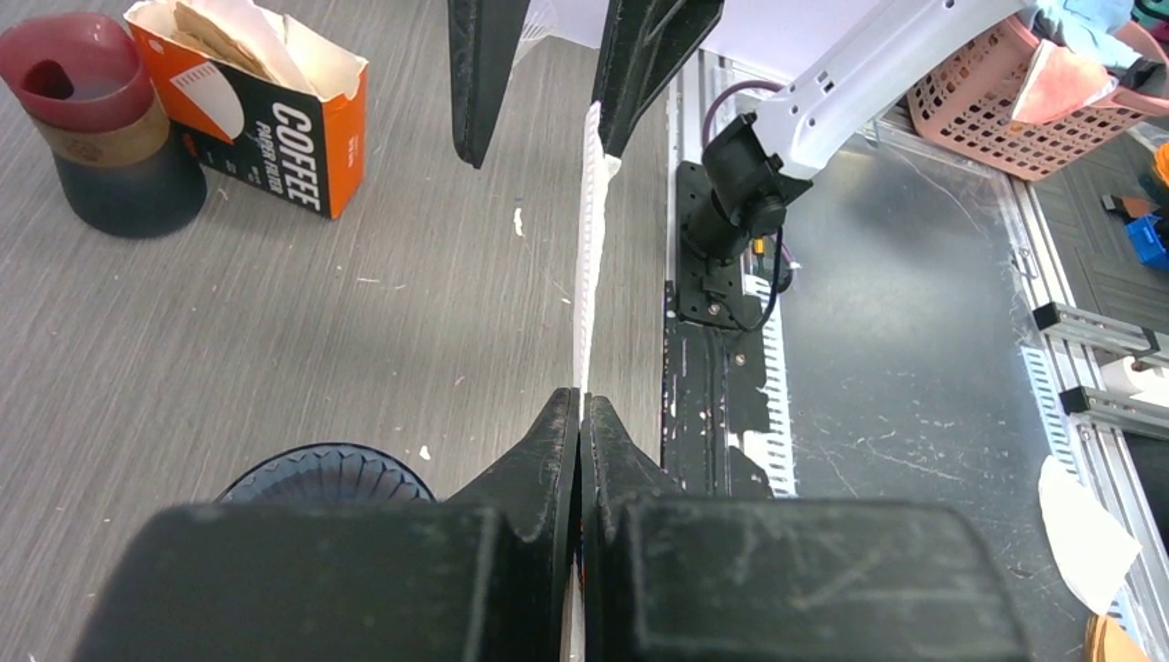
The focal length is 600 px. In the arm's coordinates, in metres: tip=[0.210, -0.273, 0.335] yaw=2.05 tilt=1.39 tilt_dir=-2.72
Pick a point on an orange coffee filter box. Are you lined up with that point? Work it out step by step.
Orange coffee filter box: pixel (257, 83)
Going straight down, the gripper lands at: (458, 572)
Gap right in the image ≈ -0.174 m
Gap up in the image ≈ 0.282 m
Image right, in the arm's axes = (cos(yaw), sin(yaw)) = (cos(2.05), sin(2.05)) = (-0.461, 0.887)
Image up, in the arm's axes = (-sin(yaw), cos(yaw)) = (-0.887, -0.461)
Move = gap right · image right + gap up · image up = -0.174 · (-0.461, 0.887) + 0.282 · (-0.887, -0.461) = (-0.170, -0.284) m
Goal = tip + move = (0.210, -0.273) + (-0.170, -0.284) = (0.040, -0.557) m
Distance to move = √((-0.170)² + (-0.284)²) = 0.331 m
Lined up (within 0.02 m)? 0.331 ≥ 0.02, so no
